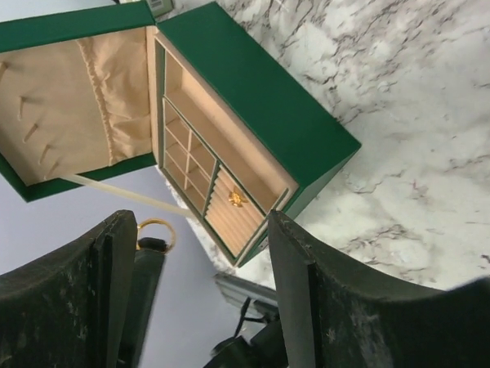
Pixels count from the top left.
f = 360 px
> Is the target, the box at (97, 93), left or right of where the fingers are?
Left
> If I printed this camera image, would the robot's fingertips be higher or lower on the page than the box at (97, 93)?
Lower
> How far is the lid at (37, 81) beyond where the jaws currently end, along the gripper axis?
17.6 cm
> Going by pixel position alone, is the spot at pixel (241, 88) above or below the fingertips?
Above
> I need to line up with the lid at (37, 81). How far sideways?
14.7 cm to the left
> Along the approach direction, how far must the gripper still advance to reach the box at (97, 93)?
19.5 cm
